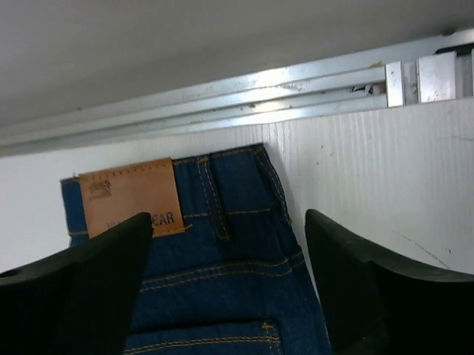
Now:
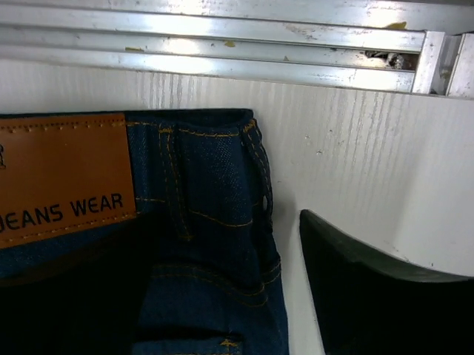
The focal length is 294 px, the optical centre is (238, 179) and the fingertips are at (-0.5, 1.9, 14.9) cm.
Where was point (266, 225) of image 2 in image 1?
[282, 220]
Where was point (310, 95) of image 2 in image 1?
[303, 125]
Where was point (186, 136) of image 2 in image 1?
[217, 159]
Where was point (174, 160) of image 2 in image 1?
[211, 178]
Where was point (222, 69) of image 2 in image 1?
[247, 122]
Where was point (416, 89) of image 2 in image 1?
[390, 105]
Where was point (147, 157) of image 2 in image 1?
[189, 184]
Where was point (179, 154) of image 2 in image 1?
[214, 174]
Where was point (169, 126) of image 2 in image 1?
[205, 156]
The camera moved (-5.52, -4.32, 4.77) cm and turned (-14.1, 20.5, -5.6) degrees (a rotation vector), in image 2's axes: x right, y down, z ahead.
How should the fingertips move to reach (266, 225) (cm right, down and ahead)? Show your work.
In image 1: (282, 220)
Lens distortion: small
Corrected for the turn = (282, 220) rotated by (14.1, -20.5, 5.6) degrees = (175, 146)
Disparity in x = 175 − 266 = -91 px
Pixels from centre = 175 − 238 = -63 px
Depth = (focal length × move right − pixels from centre × move ahead) ÷ disparity = (294 × (-5.52) − (-63) × 4.77) ÷ (-91) = (-1622.88 − (-300.51)) ÷ (-91) = -1322.37 ÷ (-91) = 14.5 cm
Right of the camera = (x − centre x) × depth ÷ focal length = (266 − 238) × 14.5 ÷ 294 = 1.4 cm
Down from the camera = (y − centre y) × depth ÷ focal length = (225 − 179) × 14.5 ÷ 294 = 2.3 cm
From the fingertips = (right, down, depth) − fingertips = (1.4, 2.3, 14.5) − (-0.5, 1.9, 14.9) = (1.9, 0.4, -0.4) cm
Between the fingers? yes
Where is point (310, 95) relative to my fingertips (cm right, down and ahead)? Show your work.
In image 1: (303, 125)
Lens distortion: small
Corrected for the turn = (303, 125) rotated by (14.1, -20.5, 5.6) degrees = (206, 48)
Disparity in x = 206 − 310 = -104 px
Pixels from centre = 206 − 238 = -32 px
Depth = (focal length × move right − pixels from centre × move ahead) ÷ disparity = (294 × (-5.52) − (-32) × 4.77) ÷ (-104) = (-1622.88 − (-152.64)) ÷ (-104) = -1470.24 ÷ (-104) = 14.1 cm
Right of the camera = (x − centre x) × depth ÷ focal length = (310 − 238) × 14.1 ÷ 294 = 3.5 cm
Down from the camera = (y − centre y) × depth ÷ focal length = (95 − 179) × 14.1 ÷ 294 = -4.0 cm
From the fingertips = (right, down, depth) − fingertips = (3.5, -4.0, 14.1) − (-0.5, 1.9, 14.9) = (4.0, -5.9, -0.8) cm
Between the fingers? no
